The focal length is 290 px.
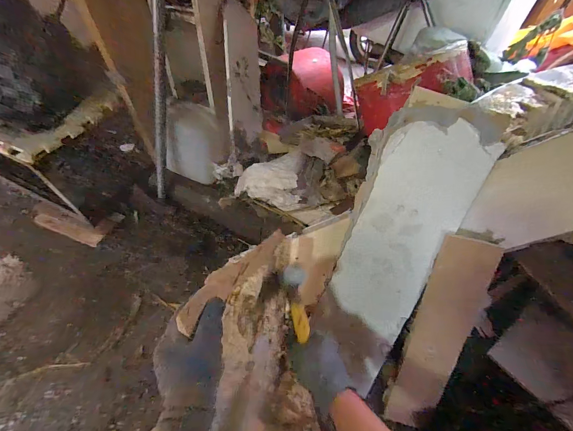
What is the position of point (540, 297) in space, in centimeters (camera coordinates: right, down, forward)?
(57.0, 18.3, 62.7)

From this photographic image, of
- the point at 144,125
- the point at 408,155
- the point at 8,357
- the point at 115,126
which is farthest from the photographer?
the point at 115,126

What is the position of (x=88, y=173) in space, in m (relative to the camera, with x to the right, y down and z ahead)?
(-0.817, -0.174, 1.208)

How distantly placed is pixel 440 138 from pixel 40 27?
0.993 m

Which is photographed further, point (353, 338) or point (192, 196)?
point (192, 196)

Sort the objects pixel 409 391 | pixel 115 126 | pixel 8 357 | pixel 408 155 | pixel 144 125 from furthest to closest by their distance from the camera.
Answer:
1. pixel 115 126
2. pixel 144 125
3. pixel 8 357
4. pixel 409 391
5. pixel 408 155

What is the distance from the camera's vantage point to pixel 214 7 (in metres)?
0.786

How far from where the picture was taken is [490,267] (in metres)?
0.552

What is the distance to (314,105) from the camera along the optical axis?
3.917ft

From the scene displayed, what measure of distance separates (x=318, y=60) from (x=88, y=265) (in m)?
1.129

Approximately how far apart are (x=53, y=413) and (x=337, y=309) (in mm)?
713

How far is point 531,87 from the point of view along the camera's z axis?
0.633m

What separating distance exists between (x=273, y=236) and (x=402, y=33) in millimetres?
820

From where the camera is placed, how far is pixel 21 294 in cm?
87.0

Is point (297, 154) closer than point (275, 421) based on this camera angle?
No

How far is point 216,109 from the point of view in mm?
957

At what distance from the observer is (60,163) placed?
3.635 ft

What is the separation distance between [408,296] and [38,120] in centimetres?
102.0

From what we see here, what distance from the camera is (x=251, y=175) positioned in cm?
82.9

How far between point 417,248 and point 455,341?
0.232 metres

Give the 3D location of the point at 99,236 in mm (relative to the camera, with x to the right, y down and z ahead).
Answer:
(-633, 70, 989)

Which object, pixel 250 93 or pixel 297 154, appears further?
pixel 250 93

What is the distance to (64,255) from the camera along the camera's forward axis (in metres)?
0.970
